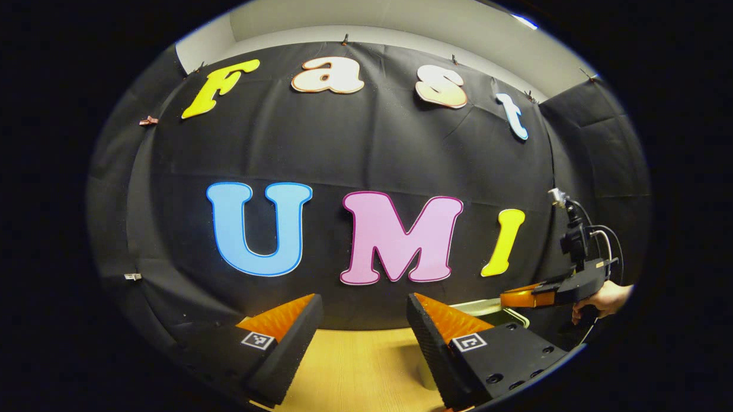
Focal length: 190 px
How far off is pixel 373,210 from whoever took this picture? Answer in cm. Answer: About 48.5 cm.
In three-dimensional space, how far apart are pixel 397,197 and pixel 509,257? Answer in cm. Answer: About 51.9 cm.
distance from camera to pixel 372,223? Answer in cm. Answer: About 48.9 cm.
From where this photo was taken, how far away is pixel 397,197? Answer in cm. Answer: About 49.0 cm.
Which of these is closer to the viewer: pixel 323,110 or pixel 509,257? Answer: Pixel 323,110.
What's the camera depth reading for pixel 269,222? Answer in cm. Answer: About 43.6 cm.
